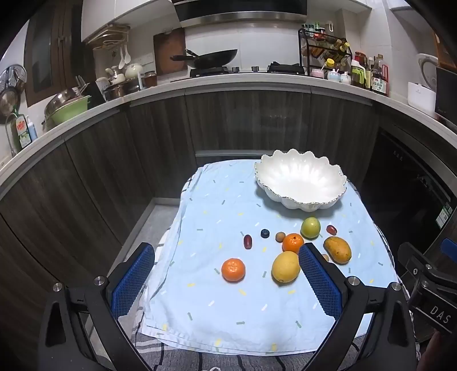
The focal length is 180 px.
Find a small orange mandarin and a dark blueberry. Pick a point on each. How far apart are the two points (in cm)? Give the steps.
Small orange mandarin: at (233, 270), depth ≈ 30.1 cm
Dark blueberry: at (265, 233), depth ≈ 39.2 cm
Difference in the image plane ≈ 9.0 cm
Depth difference = 39.2 - 30.1 = 9.1 cm
Total distance = √(difference in the image plane² + depth difference²) = √(9.0² + 9.1²) = 12.8 cm
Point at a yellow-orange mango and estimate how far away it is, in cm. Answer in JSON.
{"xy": [338, 250], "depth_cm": 30.3}
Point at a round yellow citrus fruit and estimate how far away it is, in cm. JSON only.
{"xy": [286, 267], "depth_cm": 27.8}
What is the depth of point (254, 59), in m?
0.98
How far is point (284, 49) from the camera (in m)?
0.89
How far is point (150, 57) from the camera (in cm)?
100.0
